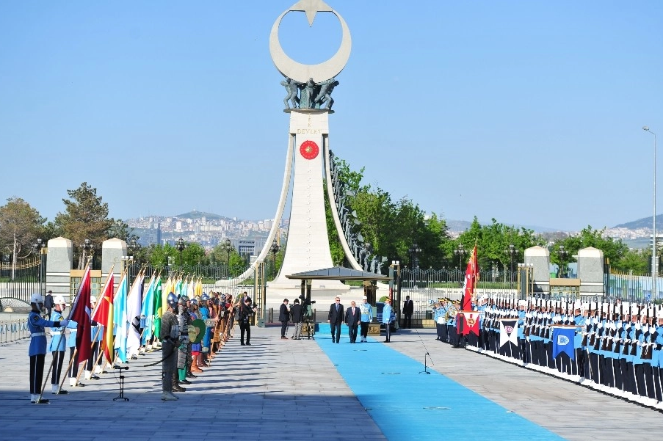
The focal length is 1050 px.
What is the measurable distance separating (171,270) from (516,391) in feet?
78.1

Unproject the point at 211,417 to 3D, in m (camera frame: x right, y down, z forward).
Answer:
(-1.69, 2.78, 14.81)

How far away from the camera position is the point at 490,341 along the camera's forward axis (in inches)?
1120

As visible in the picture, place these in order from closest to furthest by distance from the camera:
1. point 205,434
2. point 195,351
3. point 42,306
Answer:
1. point 205,434
2. point 42,306
3. point 195,351

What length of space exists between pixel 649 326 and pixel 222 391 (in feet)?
24.3

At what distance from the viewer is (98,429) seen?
1337 cm

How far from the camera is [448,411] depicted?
16212 millimetres

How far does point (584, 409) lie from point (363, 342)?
687 inches

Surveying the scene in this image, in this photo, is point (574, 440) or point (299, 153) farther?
point (299, 153)

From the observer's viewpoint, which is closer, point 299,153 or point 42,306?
point 42,306

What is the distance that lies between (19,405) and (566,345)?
35.9ft

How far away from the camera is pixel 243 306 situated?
30725mm

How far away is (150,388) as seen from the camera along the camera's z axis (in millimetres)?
18578

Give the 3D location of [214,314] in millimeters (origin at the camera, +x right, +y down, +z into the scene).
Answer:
(-2953, 2377, 26557)

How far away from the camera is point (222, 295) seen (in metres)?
33.8

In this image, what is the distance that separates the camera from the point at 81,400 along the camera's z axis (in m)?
16.6

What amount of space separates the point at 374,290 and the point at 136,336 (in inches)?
667

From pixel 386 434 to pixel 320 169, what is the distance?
4478 centimetres

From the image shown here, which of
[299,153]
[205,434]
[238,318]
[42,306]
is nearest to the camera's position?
[205,434]

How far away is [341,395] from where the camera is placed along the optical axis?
18.1 meters

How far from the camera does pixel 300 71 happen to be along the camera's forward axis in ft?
192

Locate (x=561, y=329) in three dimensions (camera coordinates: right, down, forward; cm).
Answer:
(466, 222, 2120)

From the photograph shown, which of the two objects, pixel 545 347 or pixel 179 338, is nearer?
pixel 179 338
